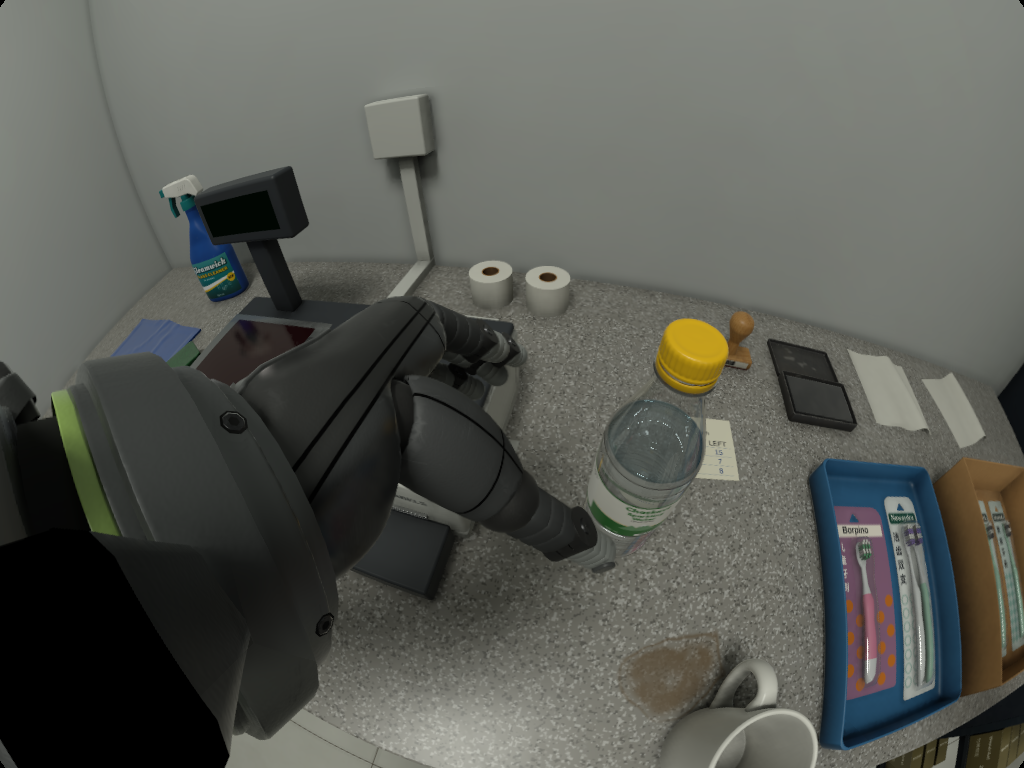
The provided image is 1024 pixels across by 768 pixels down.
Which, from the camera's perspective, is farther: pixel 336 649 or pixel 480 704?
pixel 336 649

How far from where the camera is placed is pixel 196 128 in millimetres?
464

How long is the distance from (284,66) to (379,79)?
188mm

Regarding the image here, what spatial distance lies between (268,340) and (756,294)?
0.704m

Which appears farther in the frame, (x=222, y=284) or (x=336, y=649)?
(x=222, y=284)

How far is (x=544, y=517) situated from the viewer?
9.8 centimetres

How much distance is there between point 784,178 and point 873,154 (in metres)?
0.150

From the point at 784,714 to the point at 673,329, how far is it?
23.7cm

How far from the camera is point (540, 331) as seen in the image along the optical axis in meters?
0.489

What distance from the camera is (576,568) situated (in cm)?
29.0

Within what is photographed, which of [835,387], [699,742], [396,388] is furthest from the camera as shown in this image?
[835,387]

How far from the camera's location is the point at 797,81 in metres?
0.260

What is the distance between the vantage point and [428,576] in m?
0.262

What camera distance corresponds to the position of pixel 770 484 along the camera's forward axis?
32.3cm

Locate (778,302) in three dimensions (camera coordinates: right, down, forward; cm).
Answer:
(41.7, -12.8, 49.0)

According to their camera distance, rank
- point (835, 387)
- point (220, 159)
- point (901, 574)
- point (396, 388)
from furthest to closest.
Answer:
point (220, 159)
point (835, 387)
point (901, 574)
point (396, 388)

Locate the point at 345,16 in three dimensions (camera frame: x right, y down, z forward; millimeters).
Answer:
(-229, -506, 317)

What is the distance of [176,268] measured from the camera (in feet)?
2.605

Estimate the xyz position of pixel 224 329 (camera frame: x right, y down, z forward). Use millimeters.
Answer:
(-434, -82, 461)

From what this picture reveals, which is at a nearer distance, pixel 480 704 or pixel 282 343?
pixel 480 704

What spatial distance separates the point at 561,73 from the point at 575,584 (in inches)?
21.34

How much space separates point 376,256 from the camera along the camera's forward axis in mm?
636

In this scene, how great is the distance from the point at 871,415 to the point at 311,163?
946mm
